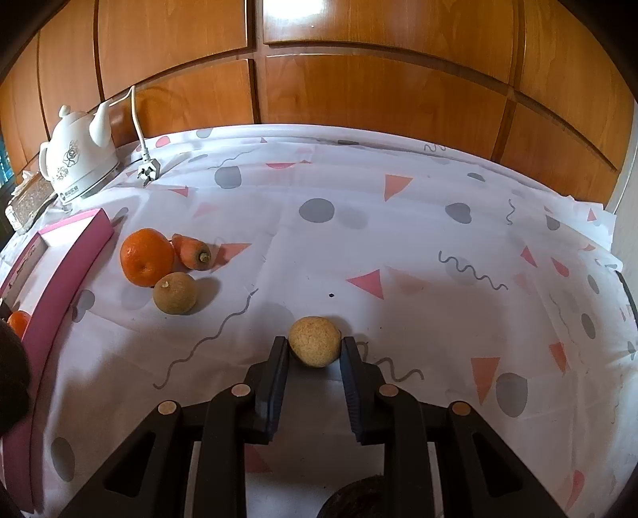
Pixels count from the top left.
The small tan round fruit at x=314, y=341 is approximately 2.3 cm in width.
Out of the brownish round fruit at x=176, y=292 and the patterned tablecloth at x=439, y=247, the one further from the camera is the patterned tablecloth.
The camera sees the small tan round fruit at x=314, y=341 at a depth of 10.9 cm.
